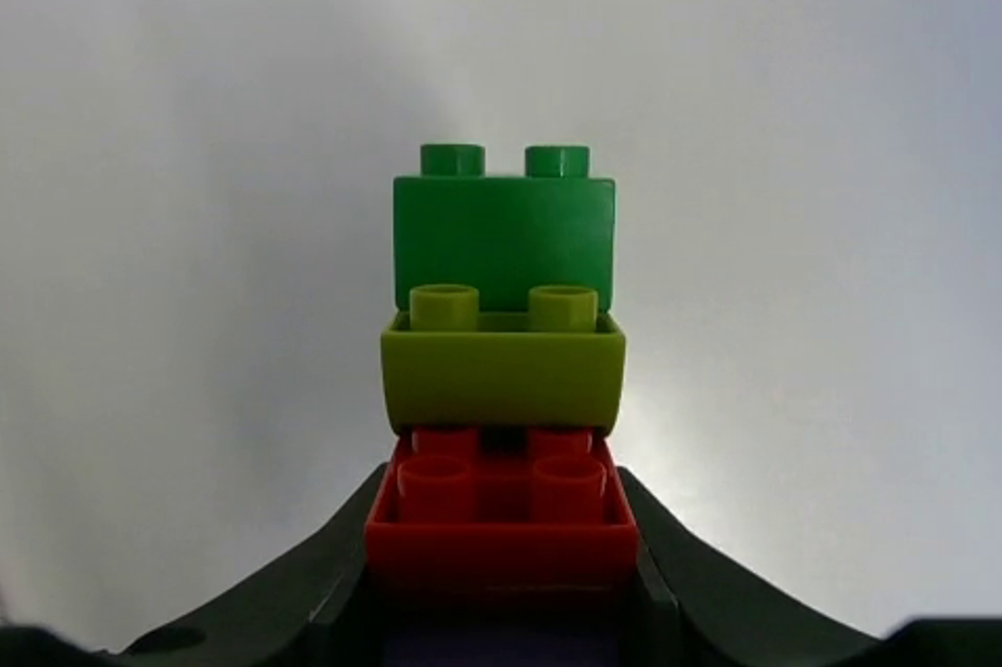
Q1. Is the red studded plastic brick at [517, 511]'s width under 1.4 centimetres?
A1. nope

